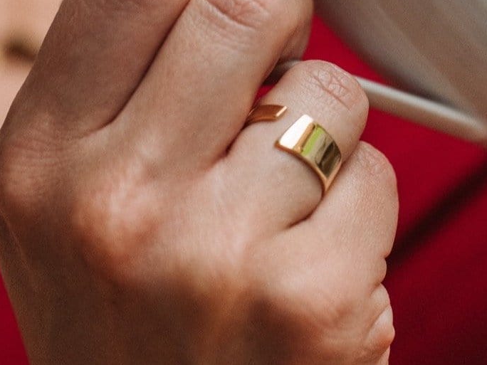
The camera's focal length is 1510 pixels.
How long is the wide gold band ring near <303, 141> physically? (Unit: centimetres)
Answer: 1.7 centimetres.
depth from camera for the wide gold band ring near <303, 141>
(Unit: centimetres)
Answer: 25.0 centimetres.
